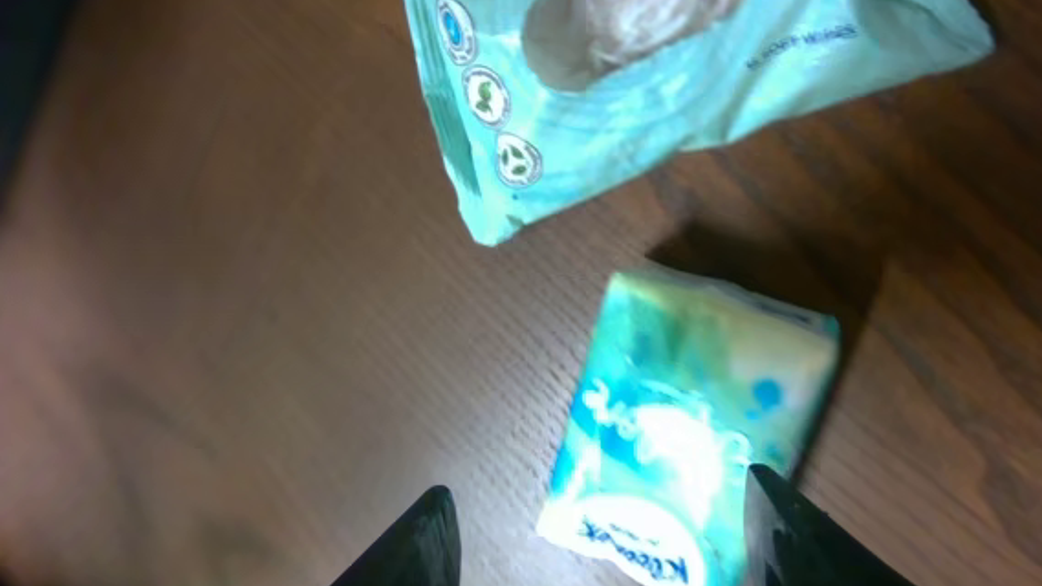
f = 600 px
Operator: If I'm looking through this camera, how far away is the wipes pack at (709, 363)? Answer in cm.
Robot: 12.6 cm
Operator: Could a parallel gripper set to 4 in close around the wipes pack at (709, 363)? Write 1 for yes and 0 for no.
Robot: 1
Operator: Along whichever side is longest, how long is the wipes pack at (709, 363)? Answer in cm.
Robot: 7.2 cm
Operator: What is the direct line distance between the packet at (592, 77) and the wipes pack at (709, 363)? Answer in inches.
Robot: 2.5 in
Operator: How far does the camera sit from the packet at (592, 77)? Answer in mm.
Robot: 121 mm
